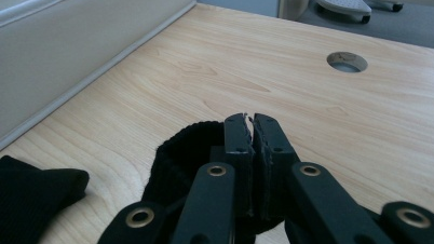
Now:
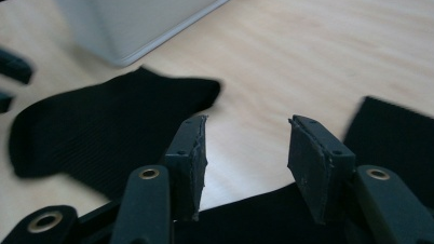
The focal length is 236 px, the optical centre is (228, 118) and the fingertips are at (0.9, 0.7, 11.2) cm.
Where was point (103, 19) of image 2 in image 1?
out of view
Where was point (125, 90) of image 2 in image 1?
out of view
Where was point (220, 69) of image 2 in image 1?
[104, 144]
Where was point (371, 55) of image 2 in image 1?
[263, 101]
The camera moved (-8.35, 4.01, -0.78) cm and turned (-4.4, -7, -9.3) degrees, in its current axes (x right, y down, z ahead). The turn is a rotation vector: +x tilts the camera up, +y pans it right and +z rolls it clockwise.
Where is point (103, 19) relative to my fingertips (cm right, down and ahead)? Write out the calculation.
Match in image 1: out of view, so can't triangulate
Depth by eye ≈ 21.3 cm
Right of the camera ≈ -11.5 cm
Down from the camera ≈ -9.0 cm
Offset = (right, down, depth) − fingertips = (-11.5, -9.0, 21.3) − (0.9, 0.7, 11.2) = (-12.4, -9.7, 10.1) cm
Between the fingers? no
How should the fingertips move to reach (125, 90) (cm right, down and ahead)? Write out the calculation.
Match in image 1: out of view, so can't triangulate
Depth by eye ≈ 21.9 cm
Right of the camera = (x − centre x) × depth ÷ focal length = (125 − 228) × 21.9 ÷ 236 = -9.6 cm
Down from the camera = (y − centre y) × depth ÷ focal length = (90 − 118) × 21.9 ÷ 236 = -2.6 cm
Offset = (right, down, depth) − fingertips = (-9.6, -2.6, 21.9) − (0.9, 0.7, 11.2) = (-10.5, -3.3, 10.7) cm
Between the fingers? no
